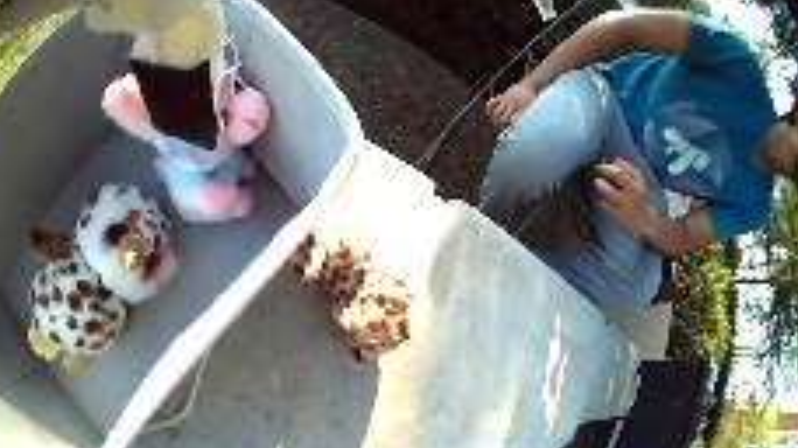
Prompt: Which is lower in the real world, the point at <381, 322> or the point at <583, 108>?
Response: The point at <381, 322>.

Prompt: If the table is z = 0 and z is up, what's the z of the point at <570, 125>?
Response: 94 millimeters.

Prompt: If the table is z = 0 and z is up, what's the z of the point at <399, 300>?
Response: 68 millimeters.

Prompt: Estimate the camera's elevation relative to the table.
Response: 274 millimeters.

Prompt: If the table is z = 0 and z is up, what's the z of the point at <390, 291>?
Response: 65 millimeters.

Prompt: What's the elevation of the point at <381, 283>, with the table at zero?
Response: 59 millimeters.

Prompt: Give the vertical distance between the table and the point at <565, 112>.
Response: 92 millimeters.

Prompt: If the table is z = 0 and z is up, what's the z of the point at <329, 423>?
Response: 0 millimeters.

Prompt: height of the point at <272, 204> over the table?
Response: 18 millimeters.

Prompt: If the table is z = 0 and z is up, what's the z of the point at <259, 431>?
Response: 0 millimeters.

